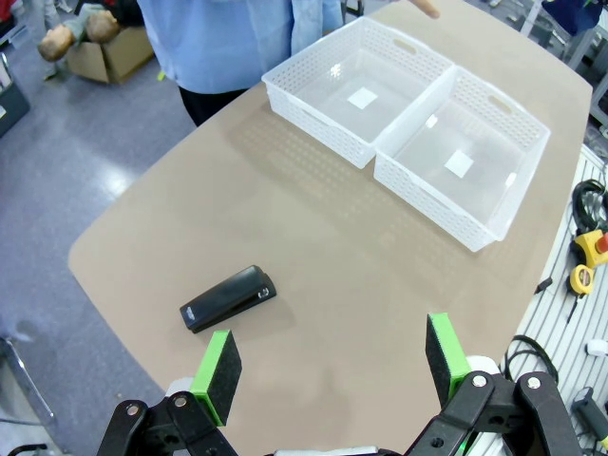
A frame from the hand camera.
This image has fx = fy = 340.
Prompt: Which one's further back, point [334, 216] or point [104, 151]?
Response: Point [104, 151].

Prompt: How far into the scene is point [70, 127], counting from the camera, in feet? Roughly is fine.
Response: 6 feet.

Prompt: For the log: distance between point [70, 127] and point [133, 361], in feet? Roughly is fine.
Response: 5 feet.

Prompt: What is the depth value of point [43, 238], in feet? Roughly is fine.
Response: 5 feet.

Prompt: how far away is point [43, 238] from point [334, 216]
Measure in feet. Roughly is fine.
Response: 6 feet.

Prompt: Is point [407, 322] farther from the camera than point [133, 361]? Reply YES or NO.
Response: NO.

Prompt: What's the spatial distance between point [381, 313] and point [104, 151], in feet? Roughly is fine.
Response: 6 feet.

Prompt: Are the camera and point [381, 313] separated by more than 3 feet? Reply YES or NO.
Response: NO.

